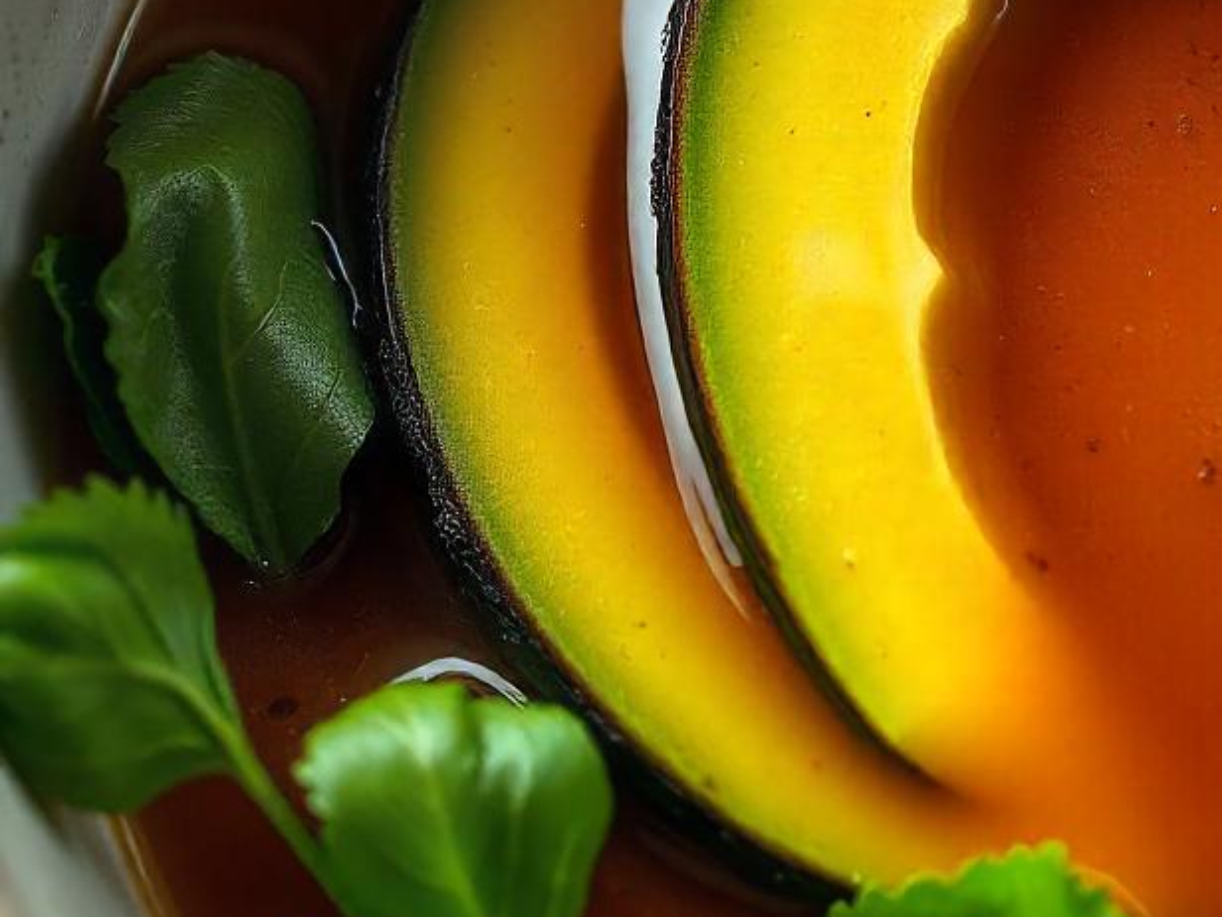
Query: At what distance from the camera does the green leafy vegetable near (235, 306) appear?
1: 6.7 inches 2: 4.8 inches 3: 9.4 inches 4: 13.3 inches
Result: 3
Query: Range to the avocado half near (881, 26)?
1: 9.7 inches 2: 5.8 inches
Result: 1
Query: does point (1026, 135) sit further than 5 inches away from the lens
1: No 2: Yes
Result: 2
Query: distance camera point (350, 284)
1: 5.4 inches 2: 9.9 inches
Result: 2
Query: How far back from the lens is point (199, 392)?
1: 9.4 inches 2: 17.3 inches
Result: 1
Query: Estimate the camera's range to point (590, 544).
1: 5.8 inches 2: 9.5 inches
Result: 2
